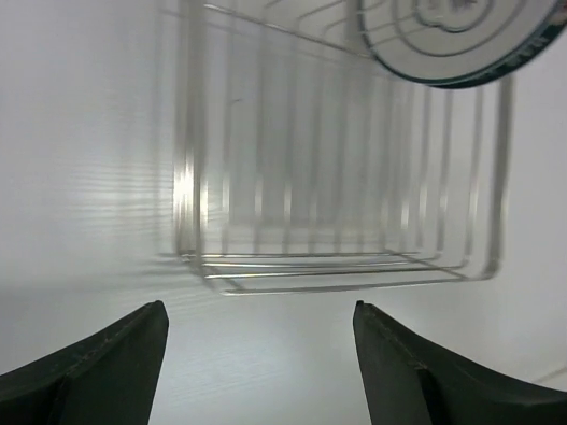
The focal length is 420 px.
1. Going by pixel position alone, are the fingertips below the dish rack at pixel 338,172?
Yes
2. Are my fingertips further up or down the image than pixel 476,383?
Up
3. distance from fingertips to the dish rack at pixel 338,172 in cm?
Roughly 30.7 centimetres
